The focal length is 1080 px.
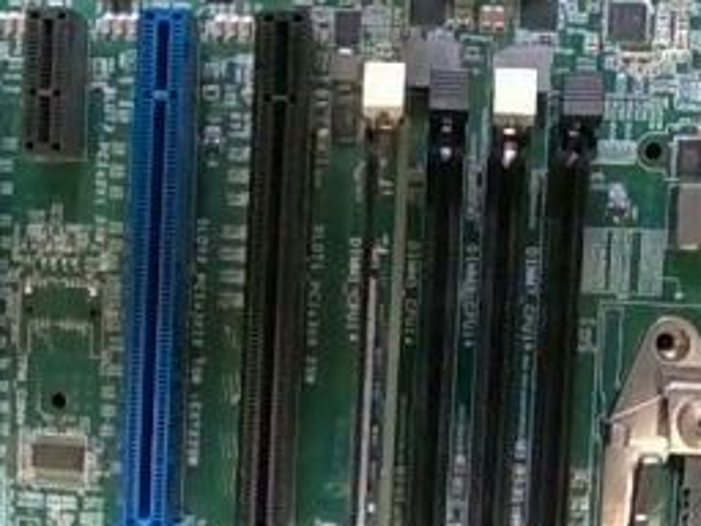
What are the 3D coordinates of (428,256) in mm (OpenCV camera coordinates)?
(13, -1, 187)

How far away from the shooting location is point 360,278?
19.0cm

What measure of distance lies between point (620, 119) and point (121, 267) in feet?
0.300

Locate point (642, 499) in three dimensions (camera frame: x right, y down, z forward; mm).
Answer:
(50, 41, 187)

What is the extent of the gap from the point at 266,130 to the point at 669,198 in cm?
6.9

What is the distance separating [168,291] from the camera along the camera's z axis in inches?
7.31

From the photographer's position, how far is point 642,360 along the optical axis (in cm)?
18.7

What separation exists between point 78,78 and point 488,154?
7.4cm

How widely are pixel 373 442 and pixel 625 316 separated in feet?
0.159

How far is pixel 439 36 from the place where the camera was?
7.43 inches

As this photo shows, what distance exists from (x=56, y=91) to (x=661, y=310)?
111 mm

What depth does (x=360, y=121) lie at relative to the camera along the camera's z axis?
19.0cm

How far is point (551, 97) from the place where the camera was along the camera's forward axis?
0.608ft

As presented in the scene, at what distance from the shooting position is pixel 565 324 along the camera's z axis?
0.186 m

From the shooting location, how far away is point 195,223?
0.632 feet

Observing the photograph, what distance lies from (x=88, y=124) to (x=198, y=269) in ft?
0.109

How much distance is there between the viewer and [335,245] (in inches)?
7.52

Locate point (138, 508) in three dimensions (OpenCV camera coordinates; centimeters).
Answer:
(-3.7, 4.3, 18.5)
